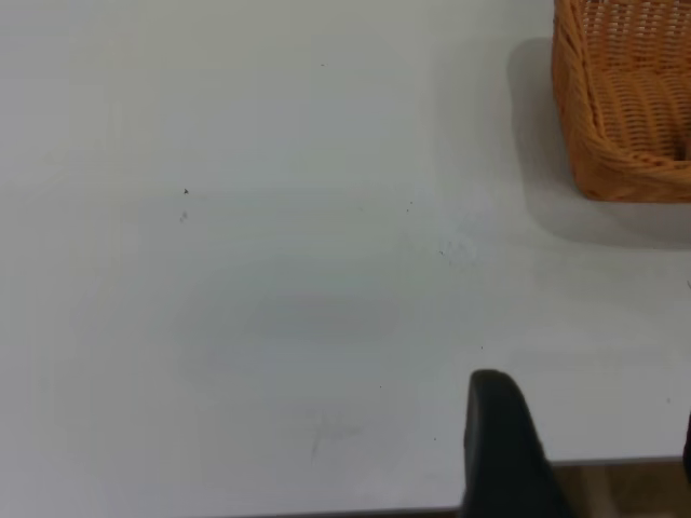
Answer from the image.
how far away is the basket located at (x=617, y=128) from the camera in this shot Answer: 0.530m
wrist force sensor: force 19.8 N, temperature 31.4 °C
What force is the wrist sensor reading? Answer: The wrist sensor reads a force of 19.8 N.
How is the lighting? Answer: Soft and fairly even
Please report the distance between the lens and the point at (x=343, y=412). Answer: 0.429m
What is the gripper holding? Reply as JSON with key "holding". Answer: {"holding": null}
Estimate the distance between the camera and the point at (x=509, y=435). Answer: 0.099m
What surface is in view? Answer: It is a pale, flat tabletop with some small dark marks and scuffs.
